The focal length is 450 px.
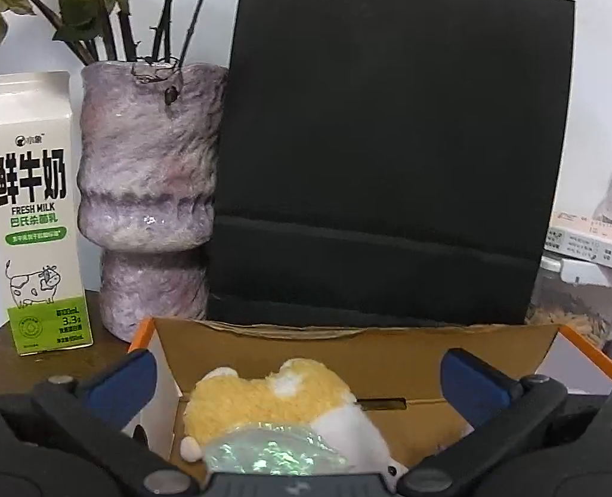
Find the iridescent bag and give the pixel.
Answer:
(271, 453)

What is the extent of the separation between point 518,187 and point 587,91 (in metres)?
0.193

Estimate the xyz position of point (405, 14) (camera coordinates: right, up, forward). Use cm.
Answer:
(7.0, 16.3, 27.4)

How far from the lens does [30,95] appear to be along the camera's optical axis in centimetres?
28.3

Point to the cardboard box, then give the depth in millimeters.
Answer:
(361, 345), 303 millimeters

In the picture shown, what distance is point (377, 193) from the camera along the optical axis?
31.2cm

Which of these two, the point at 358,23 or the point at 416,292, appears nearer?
the point at 358,23

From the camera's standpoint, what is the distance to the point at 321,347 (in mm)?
301

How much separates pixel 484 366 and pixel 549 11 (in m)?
0.269

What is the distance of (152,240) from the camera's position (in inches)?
12.67

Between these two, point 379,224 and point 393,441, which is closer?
point 393,441

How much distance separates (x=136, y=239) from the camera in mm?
319

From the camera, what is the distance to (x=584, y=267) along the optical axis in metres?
0.307

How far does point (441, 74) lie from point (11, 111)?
31.5 centimetres

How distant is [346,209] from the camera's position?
317 millimetres

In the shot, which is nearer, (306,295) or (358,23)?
(358,23)

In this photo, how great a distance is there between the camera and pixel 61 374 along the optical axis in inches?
12.25

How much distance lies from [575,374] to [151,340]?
12.29 inches

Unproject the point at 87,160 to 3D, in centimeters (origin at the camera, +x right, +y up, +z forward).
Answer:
(-17.0, 6.8, 31.2)
